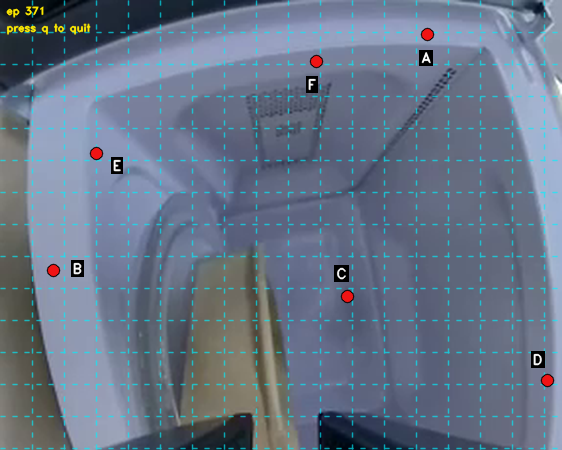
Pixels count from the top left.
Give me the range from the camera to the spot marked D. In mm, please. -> 89 millimeters
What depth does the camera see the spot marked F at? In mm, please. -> 117 millimeters
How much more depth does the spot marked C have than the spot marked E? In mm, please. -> 240 millimeters
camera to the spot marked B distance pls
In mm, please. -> 96 millimeters
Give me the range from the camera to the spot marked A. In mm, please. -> 108 millimeters
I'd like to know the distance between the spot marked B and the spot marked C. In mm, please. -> 316 millimeters
